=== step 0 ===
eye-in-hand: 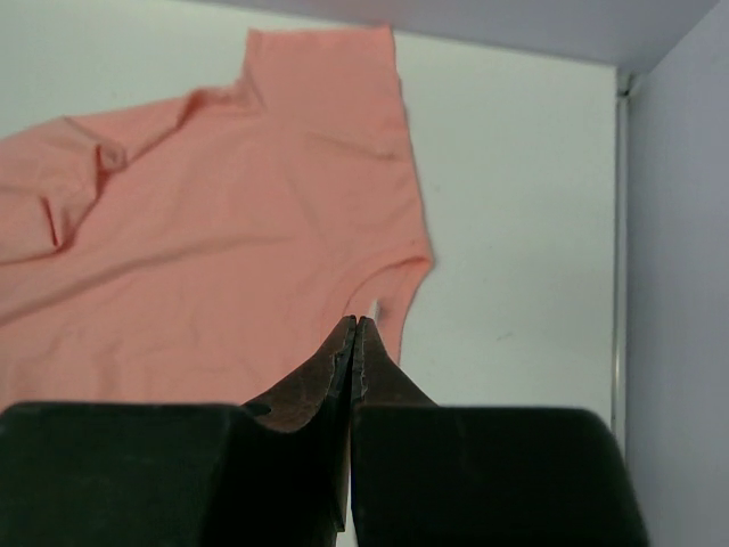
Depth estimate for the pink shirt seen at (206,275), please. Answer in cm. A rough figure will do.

48 centimetres

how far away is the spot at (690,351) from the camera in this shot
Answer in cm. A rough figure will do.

44 centimetres

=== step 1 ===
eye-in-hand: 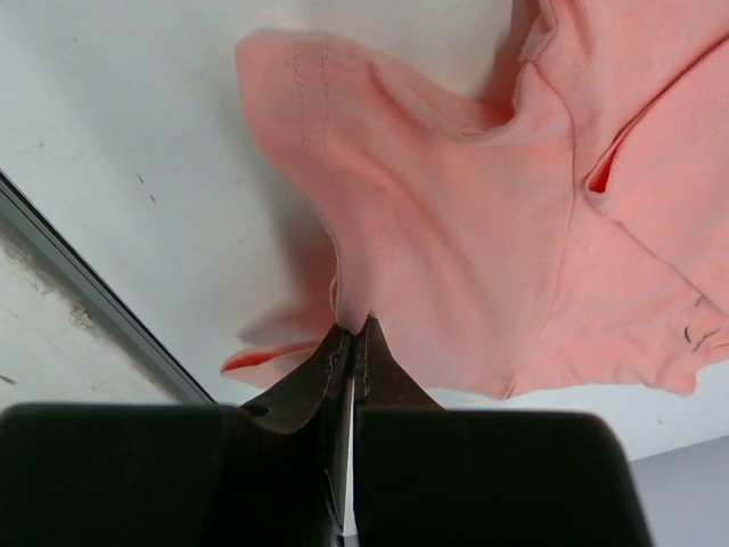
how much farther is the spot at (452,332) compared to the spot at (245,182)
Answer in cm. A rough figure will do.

8 centimetres

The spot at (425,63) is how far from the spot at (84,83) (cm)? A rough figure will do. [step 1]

9 centimetres

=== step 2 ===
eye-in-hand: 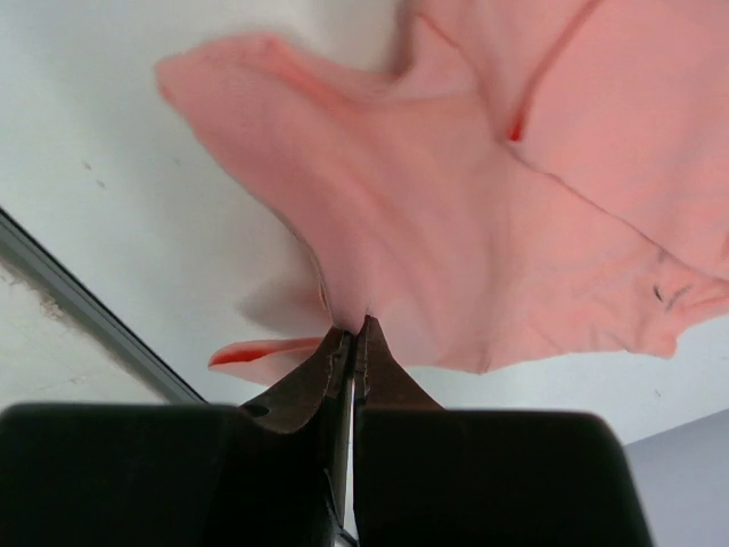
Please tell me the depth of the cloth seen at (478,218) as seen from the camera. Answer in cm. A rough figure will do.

20 centimetres

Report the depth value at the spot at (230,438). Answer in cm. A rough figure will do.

3 centimetres

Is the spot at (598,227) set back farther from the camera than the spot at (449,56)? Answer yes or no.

Yes

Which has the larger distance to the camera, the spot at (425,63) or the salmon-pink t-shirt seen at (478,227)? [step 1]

The salmon-pink t-shirt seen at (478,227)

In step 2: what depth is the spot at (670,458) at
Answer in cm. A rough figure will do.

53 centimetres

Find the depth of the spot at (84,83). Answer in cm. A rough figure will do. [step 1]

11 centimetres

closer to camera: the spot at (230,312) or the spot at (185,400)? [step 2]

The spot at (230,312)

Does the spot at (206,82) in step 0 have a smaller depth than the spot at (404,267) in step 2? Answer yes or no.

No

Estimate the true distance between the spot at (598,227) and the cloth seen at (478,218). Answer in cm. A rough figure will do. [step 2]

7 centimetres

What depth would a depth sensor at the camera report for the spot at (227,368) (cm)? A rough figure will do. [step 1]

21 centimetres

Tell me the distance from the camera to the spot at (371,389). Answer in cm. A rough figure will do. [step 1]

9 centimetres

